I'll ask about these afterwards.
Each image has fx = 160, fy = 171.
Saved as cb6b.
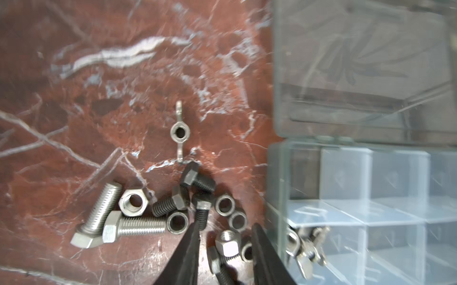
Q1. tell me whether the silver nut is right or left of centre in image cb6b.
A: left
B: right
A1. A

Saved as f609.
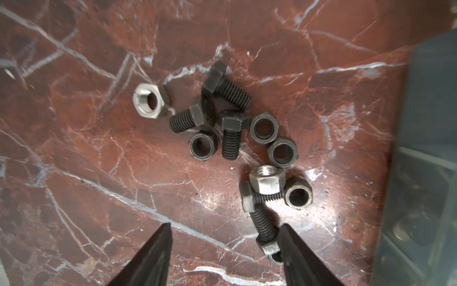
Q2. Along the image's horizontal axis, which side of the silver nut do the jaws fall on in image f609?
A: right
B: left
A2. B

